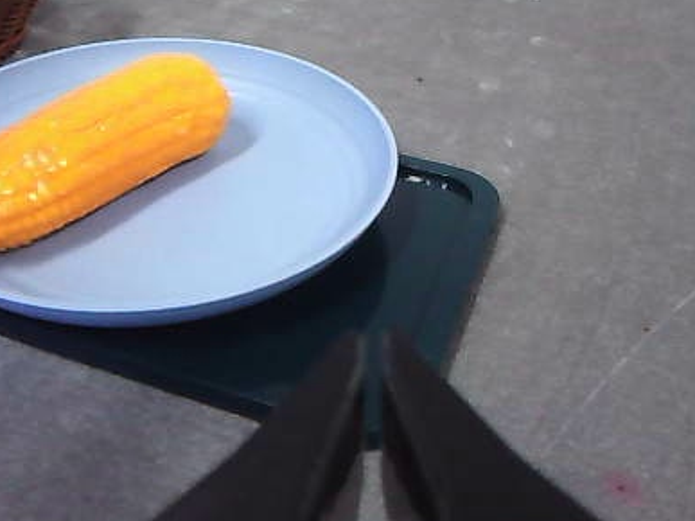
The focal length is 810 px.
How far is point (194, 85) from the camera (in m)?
0.349
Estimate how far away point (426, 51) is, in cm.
51.6
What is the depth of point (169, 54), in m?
0.362
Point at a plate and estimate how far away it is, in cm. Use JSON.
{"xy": [239, 223], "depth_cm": 33.3}
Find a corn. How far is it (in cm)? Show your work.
Position in the image: (151, 115)
Endpoints: (43, 107), (96, 207)
Span in the image = √((96 - 43)² + (207 - 107)²) = 113 px
True span ≈ 4.5 cm
Depth = focal length · true span / span in the image = 810 · 4.5 / 113 = 32.3 cm
